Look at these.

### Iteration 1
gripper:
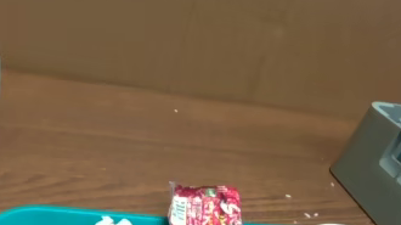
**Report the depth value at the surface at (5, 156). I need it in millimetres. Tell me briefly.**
The depth of the surface at (5, 156) is 383mm.

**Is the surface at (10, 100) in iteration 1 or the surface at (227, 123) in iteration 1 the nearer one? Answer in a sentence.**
Of the surface at (10, 100) in iteration 1 and the surface at (227, 123) in iteration 1, nearest the camera position is the surface at (10, 100) in iteration 1.

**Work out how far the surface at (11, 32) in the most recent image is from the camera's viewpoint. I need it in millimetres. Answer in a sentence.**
The camera sees the surface at (11, 32) in the most recent image at a depth of 547mm.


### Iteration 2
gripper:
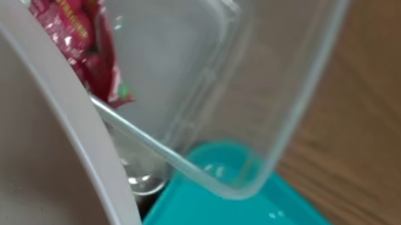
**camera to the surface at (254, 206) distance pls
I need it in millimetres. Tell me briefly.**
The depth of the surface at (254, 206) is 333mm.

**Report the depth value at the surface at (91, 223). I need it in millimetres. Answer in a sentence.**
In camera coordinates, the surface at (91, 223) has a depth of 96mm.

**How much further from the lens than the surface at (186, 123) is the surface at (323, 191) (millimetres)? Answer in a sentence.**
The depth of the surface at (323, 191) exceeds that of the surface at (186, 123) by 71mm.

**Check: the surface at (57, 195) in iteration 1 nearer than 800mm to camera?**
Yes

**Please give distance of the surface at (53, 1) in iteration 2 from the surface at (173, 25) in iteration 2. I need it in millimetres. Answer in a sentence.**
The segment joining the surface at (53, 1) in iteration 2 and the surface at (173, 25) in iteration 2 has a length of 103mm.

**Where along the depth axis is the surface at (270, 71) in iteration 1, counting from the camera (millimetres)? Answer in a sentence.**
The surface at (270, 71) in iteration 1 is at a depth of 690mm.

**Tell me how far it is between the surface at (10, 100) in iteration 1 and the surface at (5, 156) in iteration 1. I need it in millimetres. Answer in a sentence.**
The surface at (5, 156) in iteration 1 lies at a distance from the surface at (10, 100) in iteration 1 of about 130mm.

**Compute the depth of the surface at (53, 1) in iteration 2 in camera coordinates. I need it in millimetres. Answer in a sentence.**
The distance from the camera to the surface at (53, 1) in iteration 2 is 246mm.

